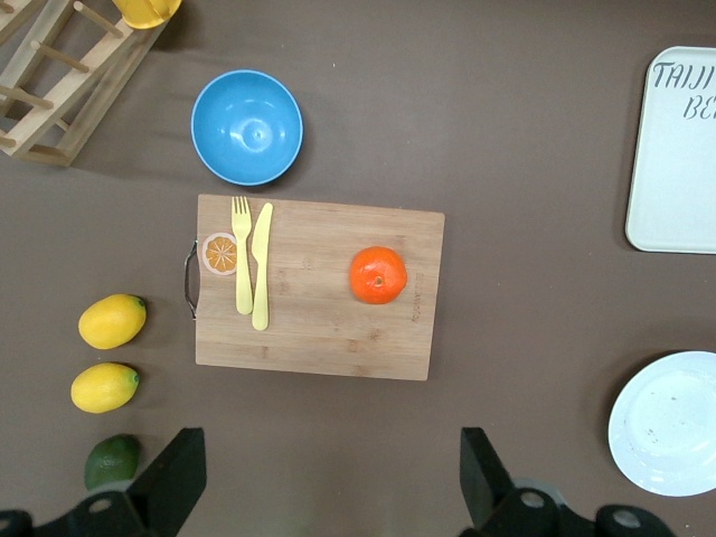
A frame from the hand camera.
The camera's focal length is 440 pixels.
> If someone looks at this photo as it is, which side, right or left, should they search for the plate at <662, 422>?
right
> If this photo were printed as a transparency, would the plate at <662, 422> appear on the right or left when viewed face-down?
left
